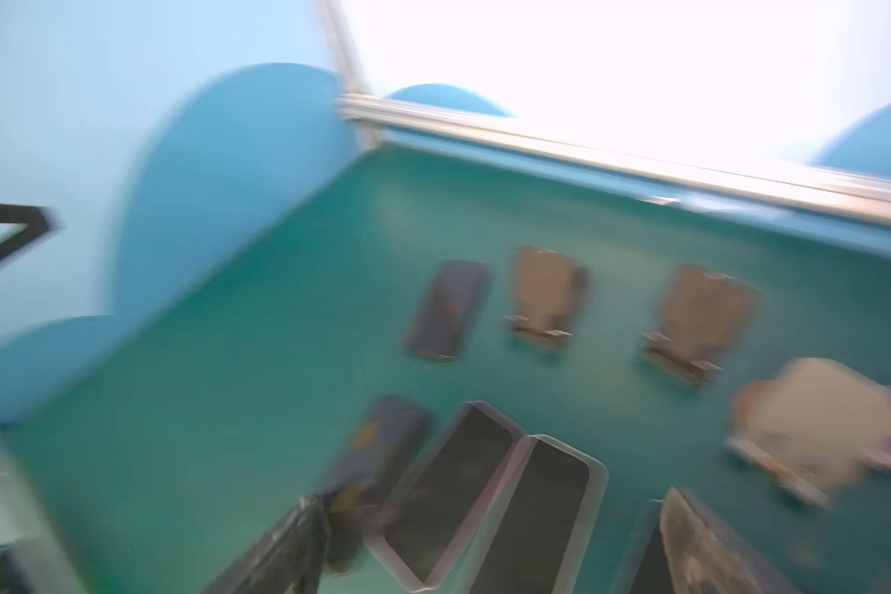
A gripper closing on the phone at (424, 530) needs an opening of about 80mm.
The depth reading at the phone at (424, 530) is 335mm.
